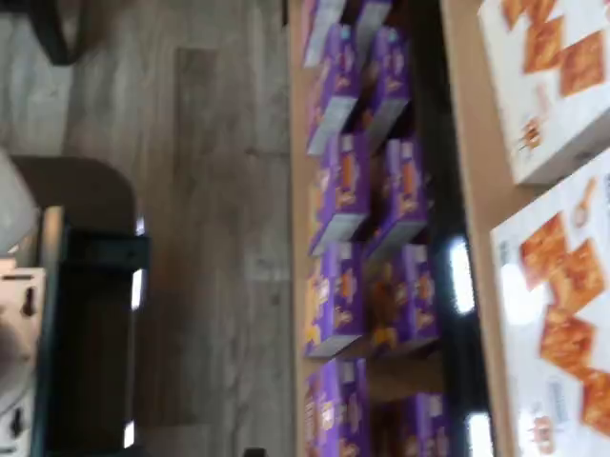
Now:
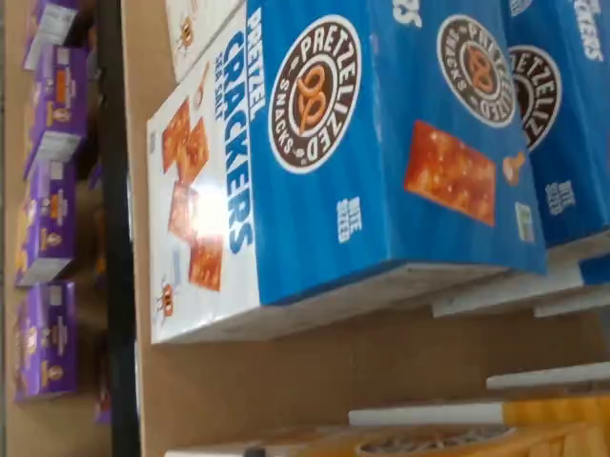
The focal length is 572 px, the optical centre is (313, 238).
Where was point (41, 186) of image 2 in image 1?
[333, 266]
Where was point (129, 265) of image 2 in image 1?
[477, 379]
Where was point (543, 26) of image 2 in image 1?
out of view
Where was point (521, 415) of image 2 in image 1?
out of view
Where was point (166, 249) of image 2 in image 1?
[536, 376]
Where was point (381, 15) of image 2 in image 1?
out of view
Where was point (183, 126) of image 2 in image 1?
[555, 243]
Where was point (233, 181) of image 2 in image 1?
out of view
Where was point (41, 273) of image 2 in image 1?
[331, 346]
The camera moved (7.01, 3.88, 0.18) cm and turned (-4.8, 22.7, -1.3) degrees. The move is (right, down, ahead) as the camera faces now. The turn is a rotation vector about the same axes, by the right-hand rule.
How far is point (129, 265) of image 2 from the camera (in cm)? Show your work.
In image 1: (477, 379)
Lens distortion: small
With the camera's turn undone = (477, 379) rotated by (4.8, -22.7, 1.3) degrees = (242, 326)
Shift in x = 242 - 129 = 113 px
Pixels from centre = 242 - 313 = -71 px
Depth = (focal length * move right - pixels from centre * move ahead) / shift = (572 * 7.01 - (-71) * 0.18) / 113 = (4009.72 - (-12.78)) / 113 = 4022.5 / 113 = 35.6 cm
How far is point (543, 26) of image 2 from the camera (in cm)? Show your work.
In image 1: out of view, so can't triangulate
Depth by eye: about 26.5 cm
